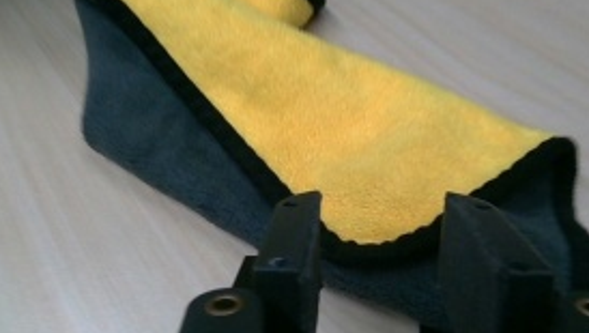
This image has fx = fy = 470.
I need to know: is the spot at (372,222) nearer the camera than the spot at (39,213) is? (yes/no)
Yes.
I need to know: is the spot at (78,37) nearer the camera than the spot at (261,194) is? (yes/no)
No.
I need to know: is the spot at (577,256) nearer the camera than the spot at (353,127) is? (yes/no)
Yes.
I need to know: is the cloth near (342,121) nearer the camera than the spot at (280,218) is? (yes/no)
No.
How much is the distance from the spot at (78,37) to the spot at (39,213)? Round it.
Around 13 centimeters.
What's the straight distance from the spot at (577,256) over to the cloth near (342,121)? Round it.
Around 12 centimeters.
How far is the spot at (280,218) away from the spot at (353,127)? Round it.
Around 14 centimeters.
